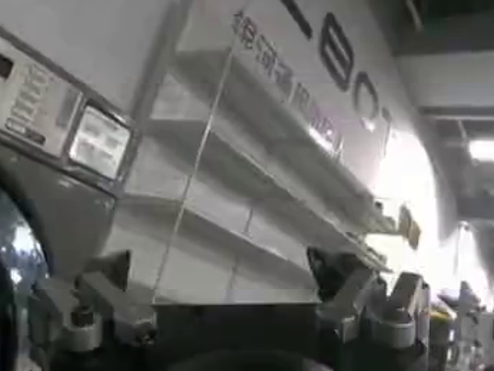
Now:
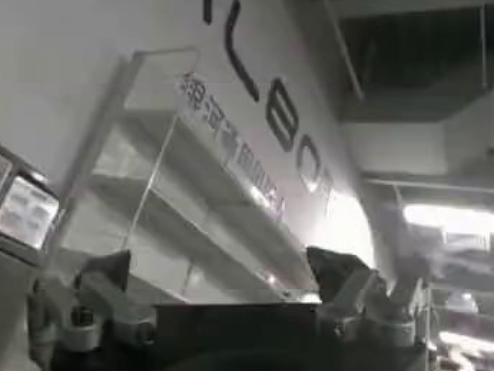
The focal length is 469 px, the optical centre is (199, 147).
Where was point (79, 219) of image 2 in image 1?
[141, 163]
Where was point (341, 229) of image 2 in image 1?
[401, 169]
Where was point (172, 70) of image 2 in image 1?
[223, 10]
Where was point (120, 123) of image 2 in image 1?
[175, 67]
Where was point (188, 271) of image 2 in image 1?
[249, 213]
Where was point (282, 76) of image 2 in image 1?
[335, 11]
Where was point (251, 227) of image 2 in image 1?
[311, 167]
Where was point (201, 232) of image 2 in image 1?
[262, 173]
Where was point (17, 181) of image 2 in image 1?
[88, 110]
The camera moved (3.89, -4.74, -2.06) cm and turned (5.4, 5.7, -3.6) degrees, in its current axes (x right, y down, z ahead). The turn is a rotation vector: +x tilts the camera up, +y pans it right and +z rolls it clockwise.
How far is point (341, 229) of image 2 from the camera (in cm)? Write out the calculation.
In image 1: (401, 169)
Lens distortion: small
Without the rotation = (401, 169) rotated by (-5.4, -5.7, 3.6) degrees = (346, 223)
Shift in y = 223 - 229 = -6 px, too small to triangulate
Depth ~ 319.6 cm
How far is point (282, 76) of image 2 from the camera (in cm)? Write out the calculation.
In image 1: (335, 11)
Lens distortion: small
Without the rotation = (335, 11) rotated by (-5.4, -5.7, 3.6) degrees = (290, 67)
Shift in y = 67 - 76 = -9 px, too small to triangulate
Depth ~ 248.9 cm
